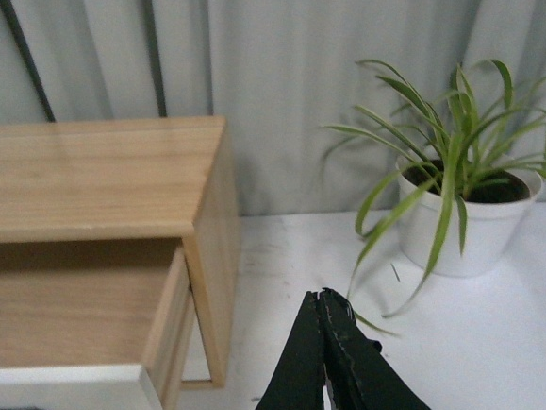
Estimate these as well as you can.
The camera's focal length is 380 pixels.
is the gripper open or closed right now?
it looks closed
checking depth order, the surface at column 515, row 386 or the surface at column 315, row 156 nearer the camera?
The surface at column 515, row 386, it seems.
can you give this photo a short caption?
open wooden drawer beside a potted plant
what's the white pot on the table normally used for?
it's used for holding soil and growing a plant.
